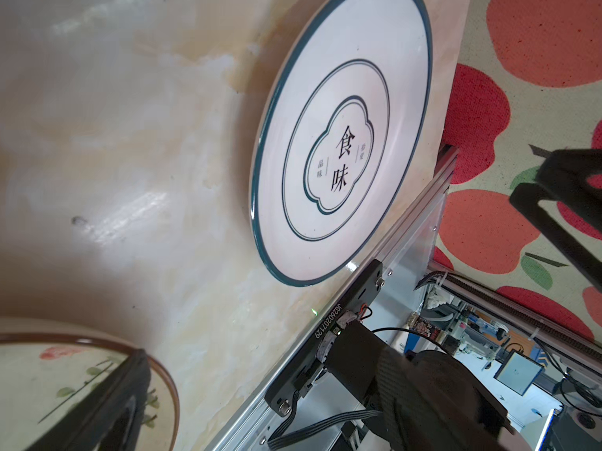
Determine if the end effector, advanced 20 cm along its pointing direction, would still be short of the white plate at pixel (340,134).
no

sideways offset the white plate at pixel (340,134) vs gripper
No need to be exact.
right by 5 cm

